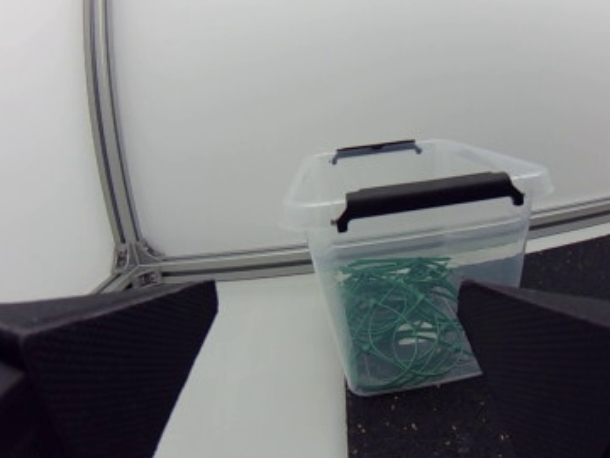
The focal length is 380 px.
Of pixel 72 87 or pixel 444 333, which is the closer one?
pixel 444 333

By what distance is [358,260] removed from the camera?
245mm

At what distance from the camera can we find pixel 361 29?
1.767 feet

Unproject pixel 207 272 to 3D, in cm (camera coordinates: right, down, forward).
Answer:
(-16.4, 7.4, 63.1)

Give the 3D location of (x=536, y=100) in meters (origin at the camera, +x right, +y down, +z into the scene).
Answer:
(0.398, -0.214, 0.549)

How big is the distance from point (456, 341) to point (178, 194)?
51.5 cm

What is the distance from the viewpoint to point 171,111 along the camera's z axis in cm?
59.7

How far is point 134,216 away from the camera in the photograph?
0.640 meters

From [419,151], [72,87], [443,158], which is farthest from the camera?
[72,87]

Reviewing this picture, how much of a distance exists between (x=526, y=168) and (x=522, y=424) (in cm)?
23.6

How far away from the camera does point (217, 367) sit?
0.387 m

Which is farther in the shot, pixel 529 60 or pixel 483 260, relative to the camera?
pixel 529 60

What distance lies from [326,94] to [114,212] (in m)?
0.415

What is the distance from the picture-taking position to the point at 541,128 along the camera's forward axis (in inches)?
22.13

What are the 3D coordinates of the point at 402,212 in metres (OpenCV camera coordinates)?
(0.059, -0.009, 0.226)

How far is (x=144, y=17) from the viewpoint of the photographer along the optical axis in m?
0.551

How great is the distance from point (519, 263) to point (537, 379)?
0.214 m

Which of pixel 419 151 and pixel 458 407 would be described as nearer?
pixel 458 407

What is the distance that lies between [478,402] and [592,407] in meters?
0.262

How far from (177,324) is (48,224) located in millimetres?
505

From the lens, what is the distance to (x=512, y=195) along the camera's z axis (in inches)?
8.46

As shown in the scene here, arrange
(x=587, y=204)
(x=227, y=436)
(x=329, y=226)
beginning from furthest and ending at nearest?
(x=587, y=204), (x=227, y=436), (x=329, y=226)

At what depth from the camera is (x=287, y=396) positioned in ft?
1.087
